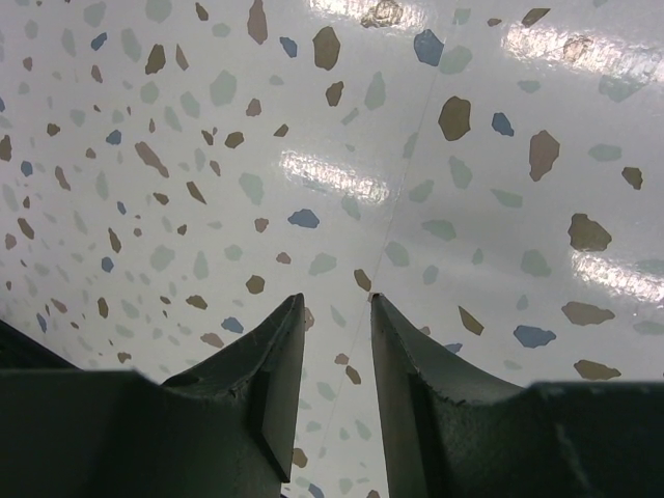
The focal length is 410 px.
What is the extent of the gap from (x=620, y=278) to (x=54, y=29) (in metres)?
0.356

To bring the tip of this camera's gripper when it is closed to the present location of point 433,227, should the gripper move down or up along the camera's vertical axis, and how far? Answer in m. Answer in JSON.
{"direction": "up", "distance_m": 0.032}

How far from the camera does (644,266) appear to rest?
173 mm

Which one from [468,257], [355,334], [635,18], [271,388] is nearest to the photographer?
[271,388]

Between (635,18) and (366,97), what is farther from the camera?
(366,97)

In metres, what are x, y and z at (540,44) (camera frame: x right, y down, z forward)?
(0.080, -0.085, 0.162)

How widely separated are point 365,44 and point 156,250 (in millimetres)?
200

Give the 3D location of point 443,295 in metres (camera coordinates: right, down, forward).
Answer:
(0.054, 0.021, 0.215)

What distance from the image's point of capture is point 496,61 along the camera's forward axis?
6.68 inches

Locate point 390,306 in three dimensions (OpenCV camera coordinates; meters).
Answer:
(0.016, 0.016, 0.129)

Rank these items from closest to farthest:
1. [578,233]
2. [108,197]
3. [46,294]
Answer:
[578,233] → [108,197] → [46,294]

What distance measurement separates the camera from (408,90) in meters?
0.188

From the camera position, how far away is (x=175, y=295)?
29.9cm

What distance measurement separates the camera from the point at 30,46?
274mm

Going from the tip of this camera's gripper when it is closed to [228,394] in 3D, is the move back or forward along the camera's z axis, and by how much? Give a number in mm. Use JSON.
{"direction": "back", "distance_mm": 92}

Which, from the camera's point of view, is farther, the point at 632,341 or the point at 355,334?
the point at 355,334

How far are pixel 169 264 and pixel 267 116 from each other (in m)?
0.135

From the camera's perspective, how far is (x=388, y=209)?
0.691 feet

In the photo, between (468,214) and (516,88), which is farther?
(468,214)

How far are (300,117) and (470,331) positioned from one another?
144 mm

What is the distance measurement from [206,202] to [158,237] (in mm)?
56

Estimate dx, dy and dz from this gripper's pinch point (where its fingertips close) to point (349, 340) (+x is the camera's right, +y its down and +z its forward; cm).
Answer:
(0.7, 3.4, 10.0)

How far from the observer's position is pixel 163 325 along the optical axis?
0.316 metres

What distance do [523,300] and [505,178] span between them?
0.060 m

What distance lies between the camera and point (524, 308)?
200 mm

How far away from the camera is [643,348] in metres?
0.184

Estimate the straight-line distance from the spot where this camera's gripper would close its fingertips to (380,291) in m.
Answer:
0.083
